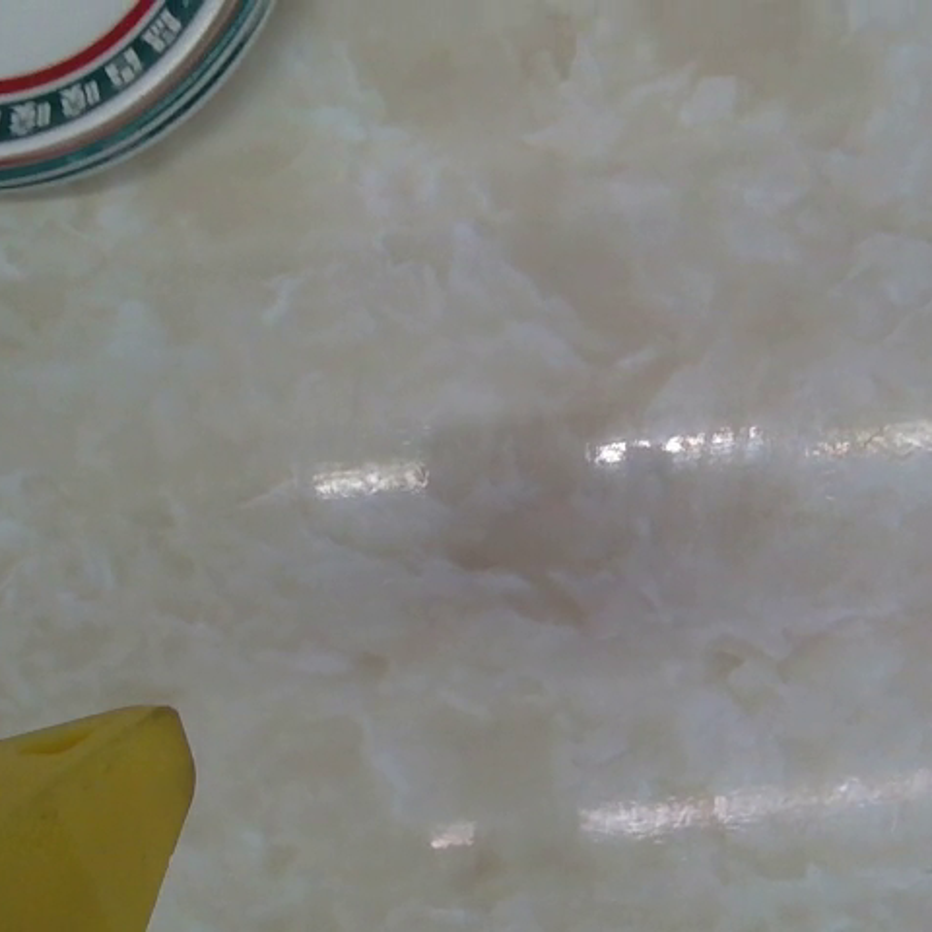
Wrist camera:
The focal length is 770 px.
- How far is the round plate at (x=72, y=78) from where the fingertips are?
1. 23.8 centimeters
2. 49.0 centimeters
- 1
